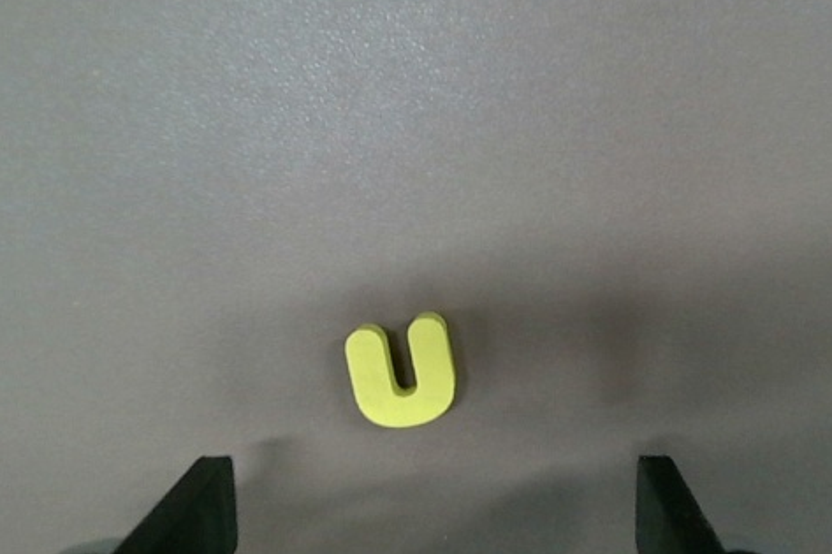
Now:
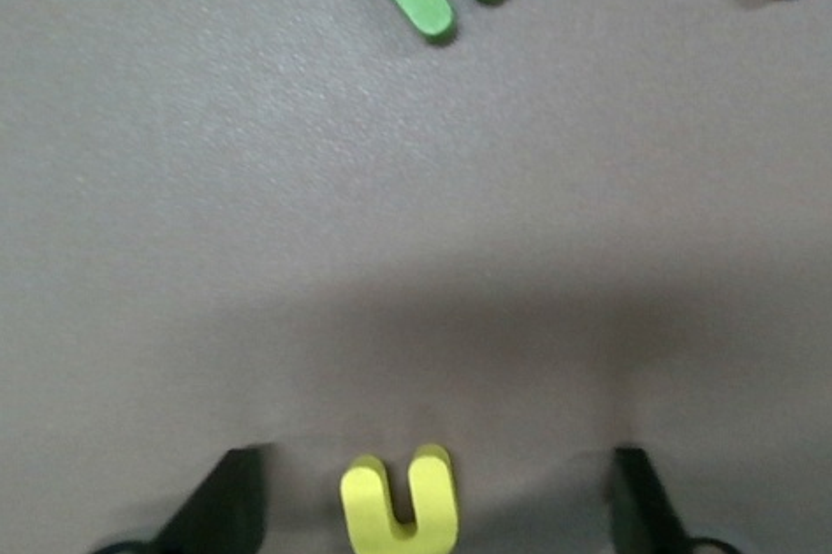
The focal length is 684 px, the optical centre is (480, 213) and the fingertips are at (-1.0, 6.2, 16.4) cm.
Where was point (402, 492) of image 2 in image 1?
[403, 357]
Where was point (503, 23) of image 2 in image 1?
out of view
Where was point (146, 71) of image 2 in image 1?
out of view
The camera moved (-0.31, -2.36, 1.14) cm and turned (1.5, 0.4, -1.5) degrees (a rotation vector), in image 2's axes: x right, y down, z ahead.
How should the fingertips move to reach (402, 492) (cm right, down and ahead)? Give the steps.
In image 1: (403, 357)
Lens distortion: small
With the camera's turn undone = (403, 357) rotated by (-1.5, -0.4, 1.5) degrees = (394, 374)
Parallax in y = 374 - 492 = -118 px
Pixels from centre = 374 - 213 = 161 px
Depth = (focal length * move down - pixels from centre * move ahead) / parallax = (684 * (-2.36) - 161 * 1.14) / (-118) = (-1614.24 - 183.54) / (-118) = -1797.78 / (-118) = 15.2 cm
Right of the camera = (x - centre x) * depth / focal length = (402 - 480) * 15.2 / 684 = -1.7 cm
Down from the camera = (y - centre y) * depth / focal length = (492 - 213) * 15.2 / 684 = 6.2 cm
From the fingertips = (right, down, depth) - fingertips = (-1.7, 6.2, 15.2) - (-1.0, 6.2, 16.4) = (-0.7, 0.0, -1.2) cm
Between the fingers? yes
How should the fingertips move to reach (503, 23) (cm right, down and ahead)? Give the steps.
In image 1: out of view, so can't triangulate
Depth ~ 14.9 cm
Right of the camera = (x - centre x) * depth / focal length = (503 - 480) * 14.9 / 684 = 0.5 cm
Down from the camera = (y - centre y) * depth / focal length = (23 - 213) * 14.9 / 684 = -4.1 cm
From the fingertips = (right, down, depth) - fingertips = (0.5, -4.1, 14.9) - (-1.0, 6.2, 16.4) = (1.5, -10.3, -1.5) cm
Between the fingers? no
